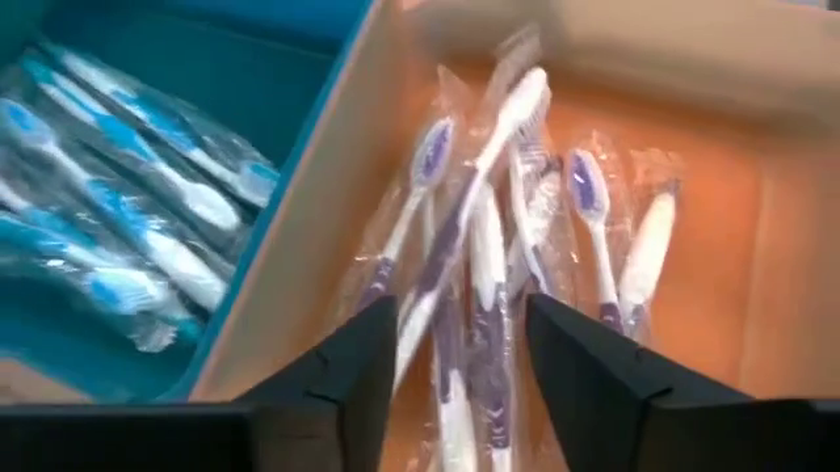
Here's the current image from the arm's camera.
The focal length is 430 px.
> If the frame stays fixed, which way must the picture move to put the blue bin seen at x=252, y=67 in the centre, right or left?
right
> With pixel x growing to the right, is the gripper's x-coordinate smaller or larger than the blue-white toothbrush seen at x=250, y=181's in the camera image?
larger
